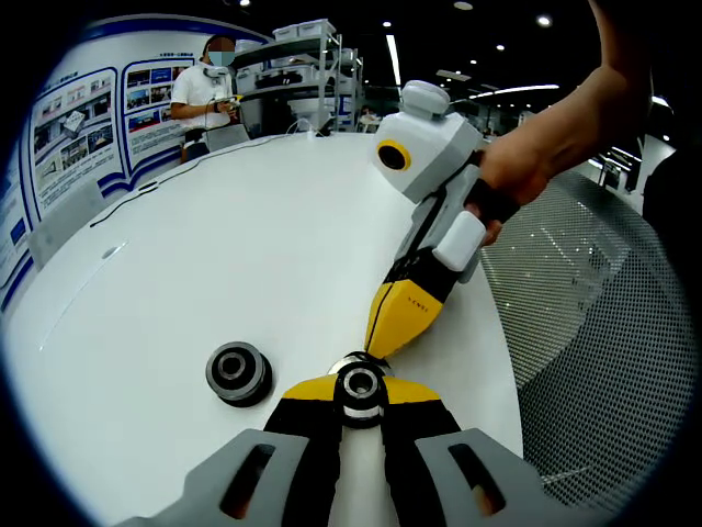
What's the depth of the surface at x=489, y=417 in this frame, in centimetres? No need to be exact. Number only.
11
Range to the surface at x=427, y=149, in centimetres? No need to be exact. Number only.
14
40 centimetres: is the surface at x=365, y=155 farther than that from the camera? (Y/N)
Y
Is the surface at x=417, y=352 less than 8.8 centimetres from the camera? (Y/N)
N
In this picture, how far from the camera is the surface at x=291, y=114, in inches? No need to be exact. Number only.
83
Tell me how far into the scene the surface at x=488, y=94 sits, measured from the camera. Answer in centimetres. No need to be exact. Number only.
381
